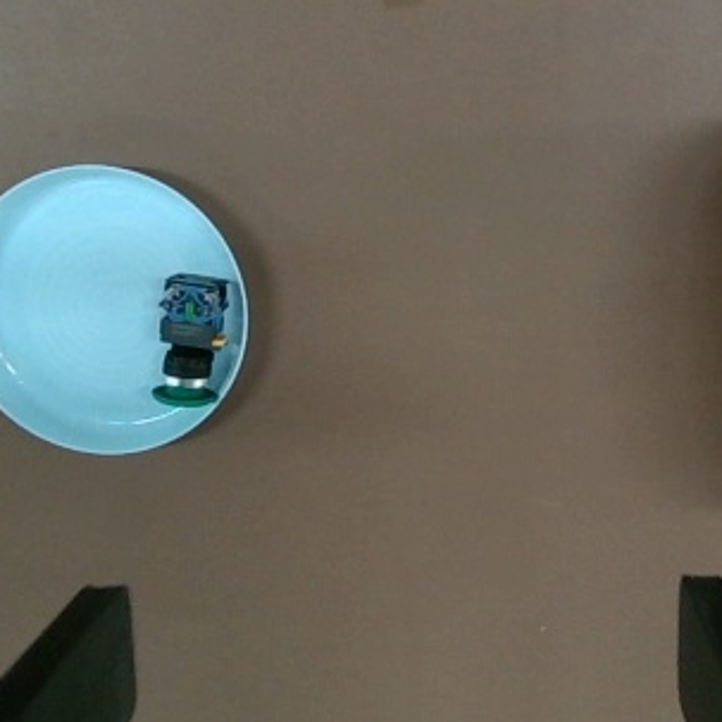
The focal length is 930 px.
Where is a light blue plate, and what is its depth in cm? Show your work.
Pixel: (67, 260)
Edge pixels: (1, 409), (198, 212)
Apparent size = sqrt((198 - 1)^2 + (409 - 212)^2) = 279 px
Physical size ≈ 17.9 cm
Distance from the camera = focal length * physical size / apparent size = 930 * 17.9 / 279 = 59.7 cm
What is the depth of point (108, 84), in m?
0.565
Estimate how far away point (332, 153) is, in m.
0.572
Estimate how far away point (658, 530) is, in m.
0.612
